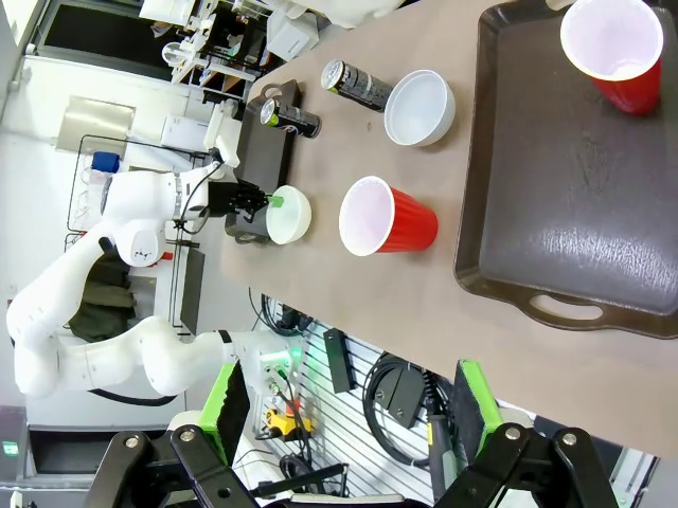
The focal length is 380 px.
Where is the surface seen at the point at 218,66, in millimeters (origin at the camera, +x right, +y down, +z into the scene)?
(-872, -1411, 2427)

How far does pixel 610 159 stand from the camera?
323mm

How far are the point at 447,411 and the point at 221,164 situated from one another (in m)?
0.580

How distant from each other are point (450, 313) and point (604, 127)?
0.298 metres

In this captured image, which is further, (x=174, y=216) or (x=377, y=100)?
(x=174, y=216)

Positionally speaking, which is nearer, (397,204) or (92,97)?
(397,204)

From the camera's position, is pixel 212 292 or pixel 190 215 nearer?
pixel 190 215

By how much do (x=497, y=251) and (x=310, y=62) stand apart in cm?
63.9

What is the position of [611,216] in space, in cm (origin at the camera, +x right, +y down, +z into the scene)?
(27.8, -4.7, 32.4)

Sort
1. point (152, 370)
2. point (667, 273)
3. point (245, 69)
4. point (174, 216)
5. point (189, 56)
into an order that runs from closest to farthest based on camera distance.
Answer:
point (667, 273)
point (174, 216)
point (152, 370)
point (189, 56)
point (245, 69)

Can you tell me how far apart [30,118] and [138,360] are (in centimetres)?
368.7

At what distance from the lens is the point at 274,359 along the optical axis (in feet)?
3.218

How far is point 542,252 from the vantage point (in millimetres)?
387

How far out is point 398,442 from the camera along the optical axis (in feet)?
2.346

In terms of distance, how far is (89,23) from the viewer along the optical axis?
2785mm

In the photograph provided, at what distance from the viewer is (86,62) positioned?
2924 mm

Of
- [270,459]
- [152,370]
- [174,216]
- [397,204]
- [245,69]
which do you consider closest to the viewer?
[397,204]

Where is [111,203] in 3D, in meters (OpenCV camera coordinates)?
(-0.386, -0.099, 0.567)

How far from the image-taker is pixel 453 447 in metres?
0.584

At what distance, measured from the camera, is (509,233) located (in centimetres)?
42.2

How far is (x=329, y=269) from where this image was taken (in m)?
0.691

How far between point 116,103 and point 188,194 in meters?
3.649

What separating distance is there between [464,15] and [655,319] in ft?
1.603
